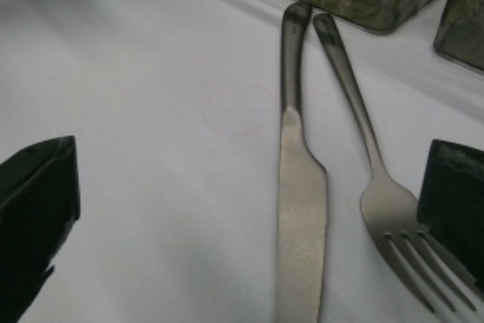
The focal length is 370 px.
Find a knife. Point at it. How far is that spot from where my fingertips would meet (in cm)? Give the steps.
Where the fingertips would meet: at (239, 143), depth ≈ 11.2 cm
Knife: at (303, 174), depth ≈ 16.2 cm
Forward = object depth − fingertip depth = 16.2 − 11.2 = 5.0 cm
Right of the fingertips ≈ 3.3 cm
Down from the fingertips ≈ 1.7 cm
Distance = √(forward² + right² + down²) = √(5.0² + 3.3² + 1.7²) = 6.2 cm
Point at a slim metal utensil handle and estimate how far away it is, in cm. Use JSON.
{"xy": [325, 25], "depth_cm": 23.0}
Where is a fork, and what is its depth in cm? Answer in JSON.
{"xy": [404, 241], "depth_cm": 13.6}
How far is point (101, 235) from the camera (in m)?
0.162
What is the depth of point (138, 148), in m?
0.193
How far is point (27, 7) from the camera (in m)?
0.336
